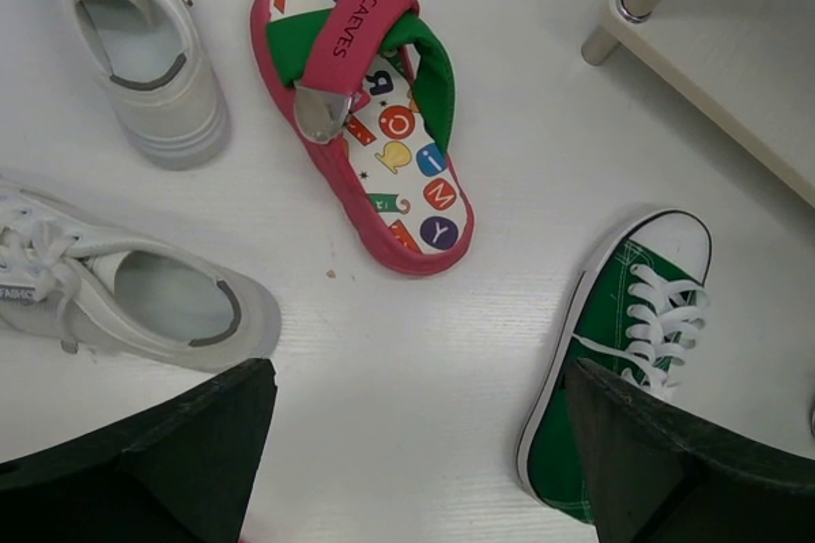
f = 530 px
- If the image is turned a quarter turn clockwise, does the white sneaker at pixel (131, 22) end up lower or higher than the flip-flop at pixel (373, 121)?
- higher
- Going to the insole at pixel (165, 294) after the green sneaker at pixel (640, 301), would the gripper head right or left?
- left
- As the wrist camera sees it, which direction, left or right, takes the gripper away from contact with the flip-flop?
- right
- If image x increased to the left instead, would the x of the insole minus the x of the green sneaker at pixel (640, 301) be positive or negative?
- positive
